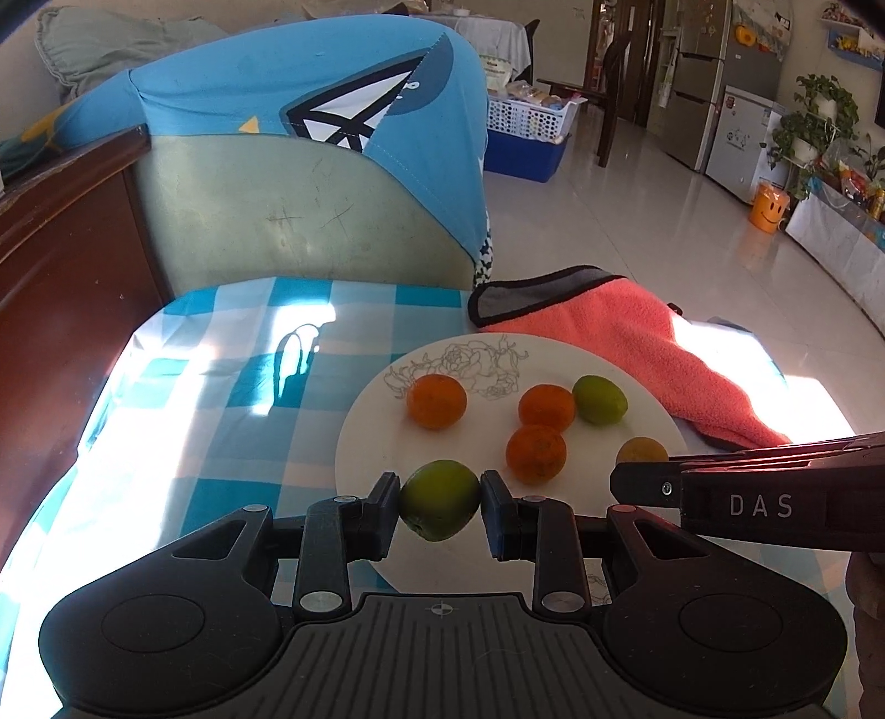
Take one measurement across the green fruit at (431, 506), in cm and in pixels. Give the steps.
Actual size ≈ 2.9 cm
Edges: (410, 528), (469, 469)
Size in pixels = √((469 − 410)² + (528 − 469)²) = 83 px
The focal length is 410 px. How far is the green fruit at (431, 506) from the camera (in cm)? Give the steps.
Depth = focal length × actual size ÷ size in pixels = 410 × 2.9 ÷ 83 = 14.3 cm
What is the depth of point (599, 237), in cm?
124.3
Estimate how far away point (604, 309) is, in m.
0.309
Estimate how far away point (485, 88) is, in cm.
26.7
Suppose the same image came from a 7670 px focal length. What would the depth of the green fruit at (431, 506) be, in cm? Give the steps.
Depth = focal length × actual size ÷ size in pixels = 7670 × 2.9 ÷ 83 = 268.0 cm
